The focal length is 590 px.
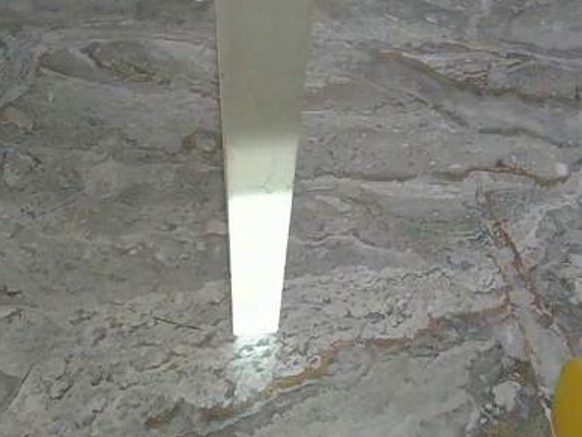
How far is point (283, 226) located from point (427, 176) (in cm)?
9.8

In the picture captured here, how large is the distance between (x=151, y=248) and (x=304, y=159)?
0.060 metres

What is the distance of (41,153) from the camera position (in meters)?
0.194

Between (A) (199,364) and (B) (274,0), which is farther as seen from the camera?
(A) (199,364)

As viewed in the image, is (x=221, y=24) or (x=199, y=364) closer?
(x=221, y=24)

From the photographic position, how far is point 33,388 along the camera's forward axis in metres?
0.153

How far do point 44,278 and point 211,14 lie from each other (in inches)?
5.16

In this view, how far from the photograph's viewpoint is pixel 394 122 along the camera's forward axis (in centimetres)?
21.3

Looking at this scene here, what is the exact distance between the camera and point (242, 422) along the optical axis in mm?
153

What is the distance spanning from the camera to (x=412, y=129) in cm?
21.2

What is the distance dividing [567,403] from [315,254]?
0.307 feet

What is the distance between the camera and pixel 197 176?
0.194 m

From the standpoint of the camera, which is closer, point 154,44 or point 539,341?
point 539,341

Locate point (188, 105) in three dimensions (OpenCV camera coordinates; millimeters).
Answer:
(-37, -41, 211)

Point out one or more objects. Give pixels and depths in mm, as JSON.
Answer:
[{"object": "white shelf leg", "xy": [262, 35], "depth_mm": 75}]

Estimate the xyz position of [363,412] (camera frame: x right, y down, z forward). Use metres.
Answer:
(0.018, 0.050, 0.157)

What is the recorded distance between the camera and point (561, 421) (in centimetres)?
9.9

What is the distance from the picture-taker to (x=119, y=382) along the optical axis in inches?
6.13
